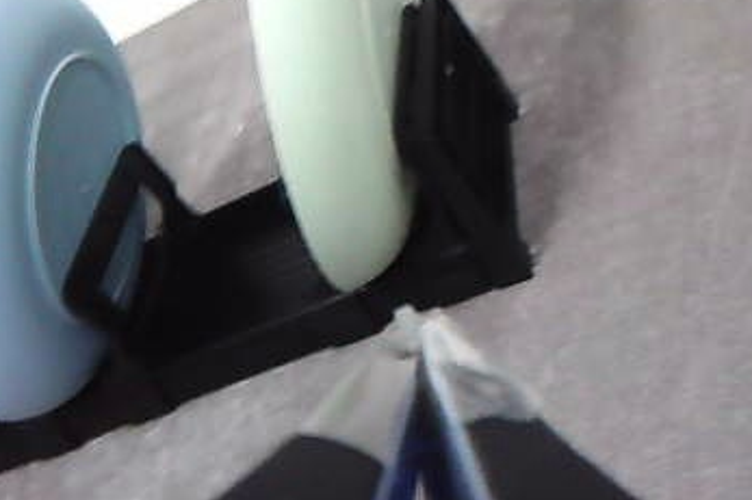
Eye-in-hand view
To line up with the green plate at <334, 29>, the gripper must shift left.
The distance between the lens and the green plate at <334, 29> is thirty centimetres.
